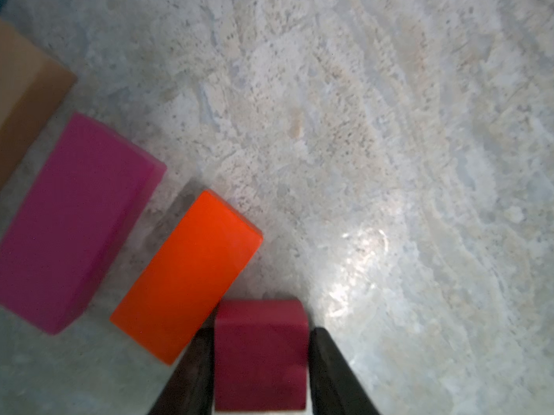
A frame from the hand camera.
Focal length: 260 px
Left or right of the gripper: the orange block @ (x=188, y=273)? Left
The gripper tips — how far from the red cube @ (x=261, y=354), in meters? 0.014 m
